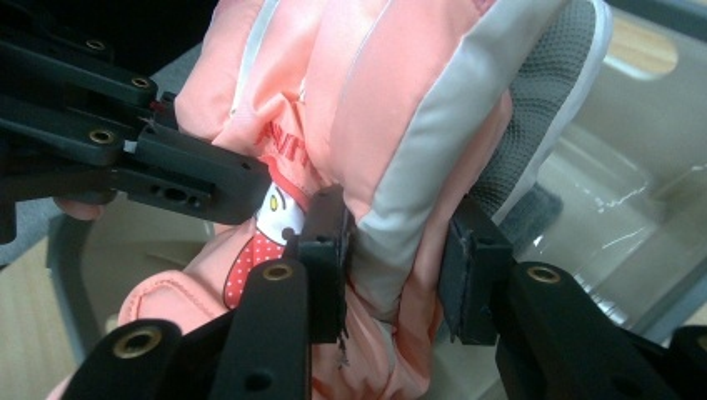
Looking through the camera, the surface at <285, 90> is about 9 centimetres away.
Relative to the camera, the surface at <681, 69> sits at a depth of 15 centimetres.
The front-to-back separation from the surface at <504, 312> back to the surface at <249, 222> is 2 centimetres.
